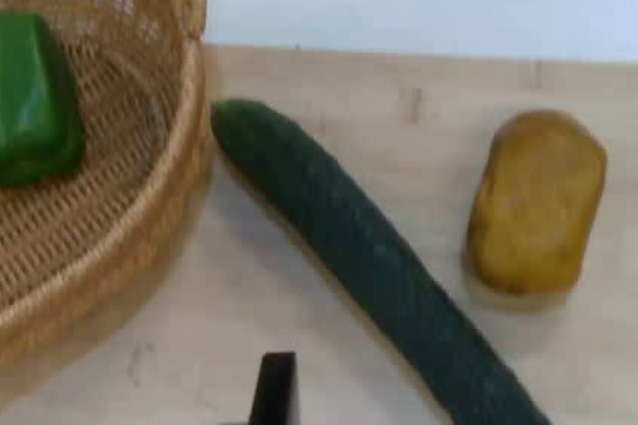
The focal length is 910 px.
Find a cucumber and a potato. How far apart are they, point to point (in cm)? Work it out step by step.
Cucumber: at (401, 296), depth ≈ 42.0 cm
Potato: at (538, 203), depth ≈ 41.2 cm
Offset across the image ≈ 7.5 cm
Depth offset = 42.0 - 41.2 = 0.8 cm
Distance = √(offset across the image² + depth offset²) = √(7.5² + 0.8²) = 7.5 cm
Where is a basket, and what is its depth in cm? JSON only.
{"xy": [69, 296], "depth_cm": 42.9}
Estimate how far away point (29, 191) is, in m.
0.514
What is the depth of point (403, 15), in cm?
54.6
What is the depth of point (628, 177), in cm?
46.9
